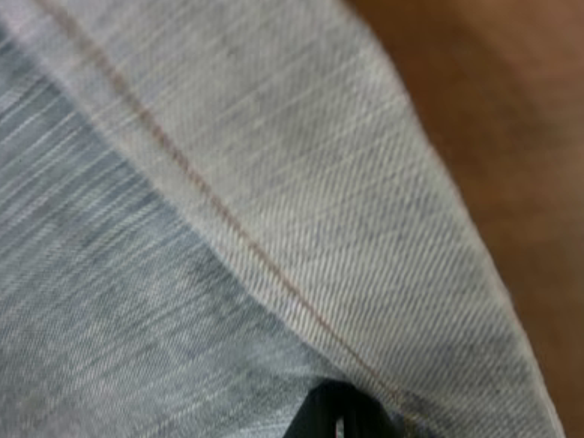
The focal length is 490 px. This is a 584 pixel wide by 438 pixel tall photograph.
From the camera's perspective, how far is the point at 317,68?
0.065 metres

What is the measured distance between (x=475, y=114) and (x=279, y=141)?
0.091 ft

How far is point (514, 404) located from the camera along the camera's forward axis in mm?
83

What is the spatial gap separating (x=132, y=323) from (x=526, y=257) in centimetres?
7.2

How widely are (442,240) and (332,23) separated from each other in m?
0.035

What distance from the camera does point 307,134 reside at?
7.0 centimetres

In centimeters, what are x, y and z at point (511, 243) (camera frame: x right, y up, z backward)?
(3.3, -0.4, -7.1)

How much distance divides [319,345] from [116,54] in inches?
2.20

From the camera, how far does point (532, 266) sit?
72 millimetres

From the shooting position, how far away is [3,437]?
12.1 cm

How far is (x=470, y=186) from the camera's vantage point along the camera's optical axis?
67 mm

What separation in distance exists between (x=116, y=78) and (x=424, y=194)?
48 millimetres

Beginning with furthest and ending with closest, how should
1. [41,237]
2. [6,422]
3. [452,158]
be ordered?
[6,422] → [41,237] → [452,158]

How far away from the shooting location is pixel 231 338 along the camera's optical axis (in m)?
0.091

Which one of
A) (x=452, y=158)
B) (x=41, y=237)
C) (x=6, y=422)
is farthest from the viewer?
(x=6, y=422)

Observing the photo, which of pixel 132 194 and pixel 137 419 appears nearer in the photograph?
pixel 132 194

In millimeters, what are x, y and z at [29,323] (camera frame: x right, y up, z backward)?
(-52, -21, -103)

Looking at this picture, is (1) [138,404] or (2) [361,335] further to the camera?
(1) [138,404]

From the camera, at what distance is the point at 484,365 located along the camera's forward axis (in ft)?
0.265

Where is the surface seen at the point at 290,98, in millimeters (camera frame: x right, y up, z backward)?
(0, 17, -68)

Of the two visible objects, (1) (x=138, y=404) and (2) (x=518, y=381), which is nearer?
(2) (x=518, y=381)

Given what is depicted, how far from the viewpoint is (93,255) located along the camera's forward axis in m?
0.093

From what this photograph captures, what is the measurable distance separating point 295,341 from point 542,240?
45 millimetres
